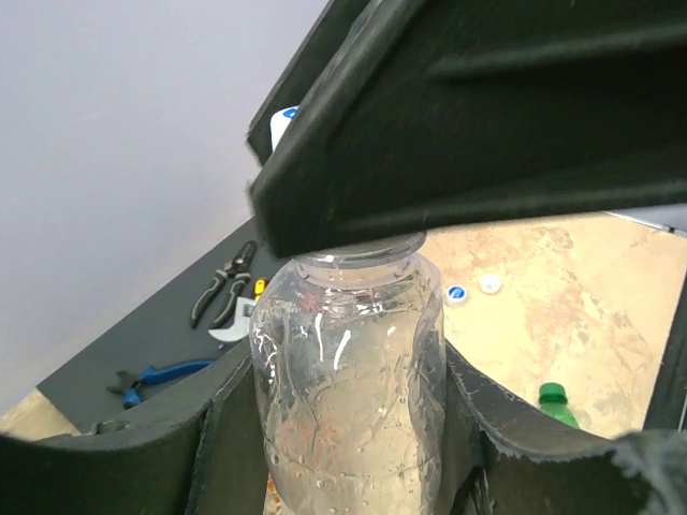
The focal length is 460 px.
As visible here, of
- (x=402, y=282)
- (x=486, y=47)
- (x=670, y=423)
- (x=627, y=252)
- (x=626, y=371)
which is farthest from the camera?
(x=627, y=252)

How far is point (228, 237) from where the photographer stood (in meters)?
0.778

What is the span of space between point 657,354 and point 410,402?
626 mm

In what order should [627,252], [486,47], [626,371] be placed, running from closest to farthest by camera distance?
[486,47]
[626,371]
[627,252]

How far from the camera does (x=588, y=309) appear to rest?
63.4 centimetres

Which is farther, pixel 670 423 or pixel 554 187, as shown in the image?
pixel 670 423

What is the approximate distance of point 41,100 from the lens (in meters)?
0.562

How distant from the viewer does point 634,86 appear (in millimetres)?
68

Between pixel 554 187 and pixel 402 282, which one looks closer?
pixel 554 187

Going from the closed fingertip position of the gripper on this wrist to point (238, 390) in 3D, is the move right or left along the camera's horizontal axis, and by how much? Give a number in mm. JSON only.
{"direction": "left", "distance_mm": 24}

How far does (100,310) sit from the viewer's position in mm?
711

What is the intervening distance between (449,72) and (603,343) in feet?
2.087

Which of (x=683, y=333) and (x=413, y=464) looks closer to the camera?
(x=413, y=464)

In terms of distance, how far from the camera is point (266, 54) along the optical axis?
2.584 feet

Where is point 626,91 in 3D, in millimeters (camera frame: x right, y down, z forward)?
(44, -26, 68)

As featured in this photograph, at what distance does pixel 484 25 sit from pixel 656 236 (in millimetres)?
816

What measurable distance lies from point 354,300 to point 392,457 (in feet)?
0.112

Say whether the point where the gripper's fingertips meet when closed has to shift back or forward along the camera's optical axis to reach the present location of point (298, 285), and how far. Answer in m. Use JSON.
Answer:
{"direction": "back", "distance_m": 0.049}

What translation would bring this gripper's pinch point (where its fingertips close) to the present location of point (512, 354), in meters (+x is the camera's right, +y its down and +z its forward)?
(0.222, 0.104, 0.452)

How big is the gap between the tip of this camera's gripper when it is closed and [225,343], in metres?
0.499

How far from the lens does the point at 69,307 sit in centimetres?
67.2

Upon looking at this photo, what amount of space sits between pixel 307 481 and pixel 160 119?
68.3 centimetres

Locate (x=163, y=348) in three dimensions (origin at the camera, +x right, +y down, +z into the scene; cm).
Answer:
(-23.7, 12.0, 62.8)

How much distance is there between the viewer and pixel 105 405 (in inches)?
22.67

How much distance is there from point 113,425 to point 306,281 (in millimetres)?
42

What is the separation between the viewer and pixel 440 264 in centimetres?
73.3

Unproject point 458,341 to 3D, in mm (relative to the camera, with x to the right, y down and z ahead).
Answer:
(159, 116, 626)
